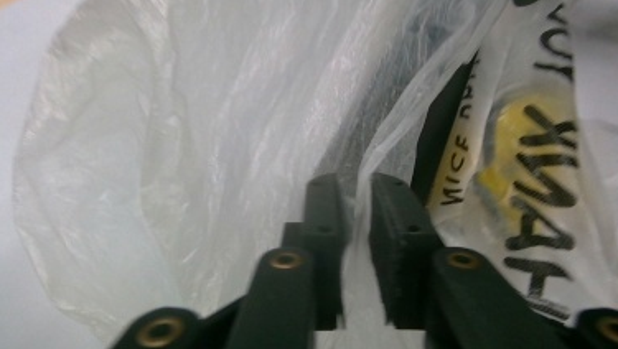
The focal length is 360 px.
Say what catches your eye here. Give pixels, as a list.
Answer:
- clear plastic bag (175,132)
- dark box (442,124)

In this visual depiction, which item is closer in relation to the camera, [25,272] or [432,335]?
[432,335]

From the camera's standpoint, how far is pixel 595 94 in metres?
0.255

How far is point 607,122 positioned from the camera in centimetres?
24.0

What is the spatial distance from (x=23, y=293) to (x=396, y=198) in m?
0.187

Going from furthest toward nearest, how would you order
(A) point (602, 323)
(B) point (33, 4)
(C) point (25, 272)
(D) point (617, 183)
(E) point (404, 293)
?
(B) point (33, 4) → (D) point (617, 183) → (C) point (25, 272) → (E) point (404, 293) → (A) point (602, 323)

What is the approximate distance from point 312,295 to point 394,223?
2.8cm

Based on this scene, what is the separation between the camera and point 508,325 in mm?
55

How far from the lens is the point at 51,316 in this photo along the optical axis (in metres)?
0.168

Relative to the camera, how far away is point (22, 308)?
0.558 ft

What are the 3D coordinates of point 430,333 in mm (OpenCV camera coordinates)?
(26, 33, 73)

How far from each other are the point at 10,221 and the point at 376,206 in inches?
8.06

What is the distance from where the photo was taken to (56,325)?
0.166 metres

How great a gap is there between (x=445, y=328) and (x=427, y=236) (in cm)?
1.9

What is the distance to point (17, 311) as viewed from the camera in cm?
16.9

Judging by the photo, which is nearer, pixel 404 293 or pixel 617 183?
pixel 404 293

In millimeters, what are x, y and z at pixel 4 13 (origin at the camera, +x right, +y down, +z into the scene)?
(-242, -128, 293)

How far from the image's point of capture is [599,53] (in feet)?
0.920
